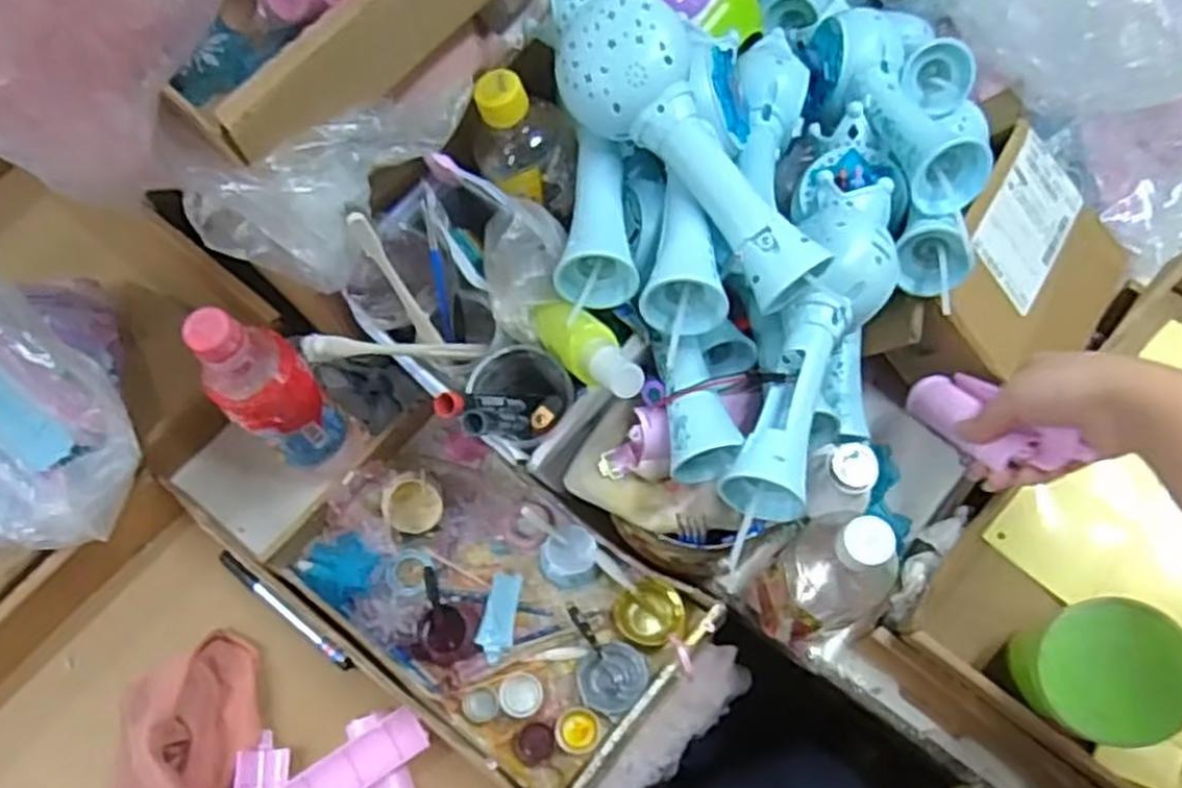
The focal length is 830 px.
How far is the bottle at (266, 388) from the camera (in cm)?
58.3
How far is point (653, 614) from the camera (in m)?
0.626
